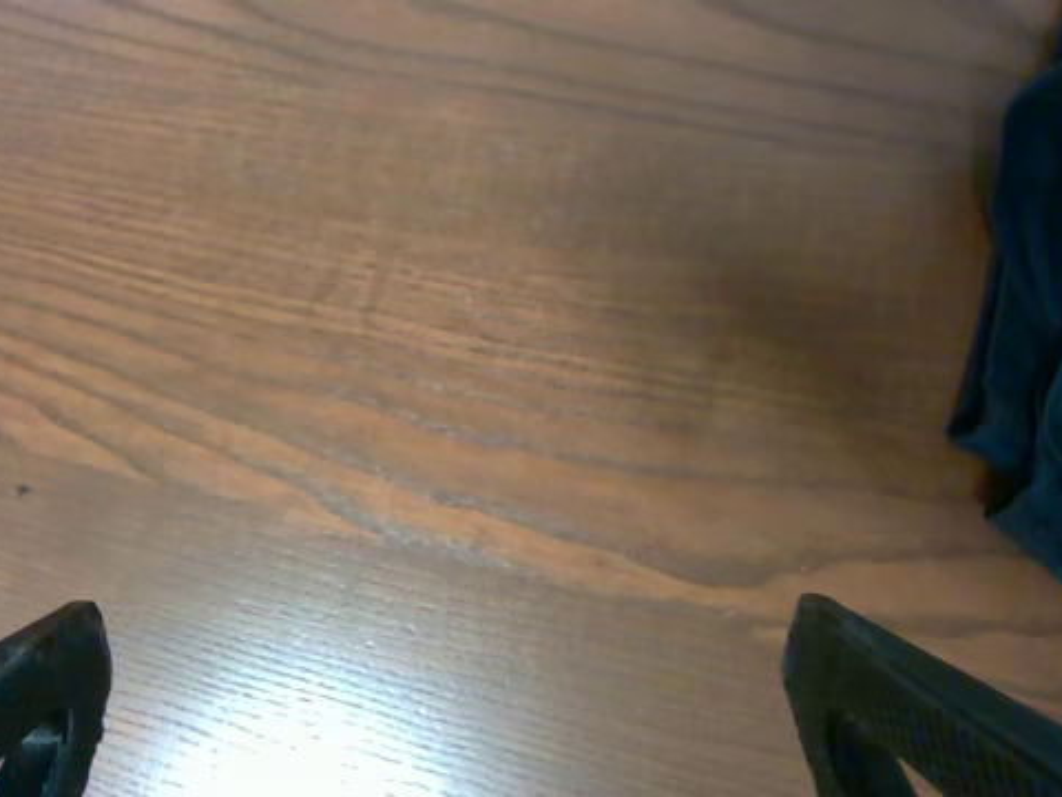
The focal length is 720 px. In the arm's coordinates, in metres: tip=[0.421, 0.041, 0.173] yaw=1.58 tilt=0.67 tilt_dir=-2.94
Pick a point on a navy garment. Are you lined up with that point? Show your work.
Navy garment: at (1054, 419)
Where the gripper would land if lowered straight down: (514, 594)
Offset right in the image ≈ 0.181 m
Offset up in the image ≈ 0.058 m
Image right, in the arm's axes = (cos(yaw), sin(yaw)) = (cos(1.58), sin(1.58)) = (-0.009, 1.000)
Image up, in the arm's axes = (-sin(yaw), cos(yaw)) = (-1.000, -0.009)
Move = offset right × image right + offset up × image up = 0.181 × (-0.009, 1.000) + 0.058 × (-1.000, -0.009) = (-0.060, 0.180) m
Target = tip + move = (0.421, 0.041) + (-0.060, 0.180) = (0.361, 0.221) m
Distance to move = √((-0.060)² + 0.180²) = 0.190 m
Lined up (within 0.02 m)? 0.190 ≥ 0.02, so no
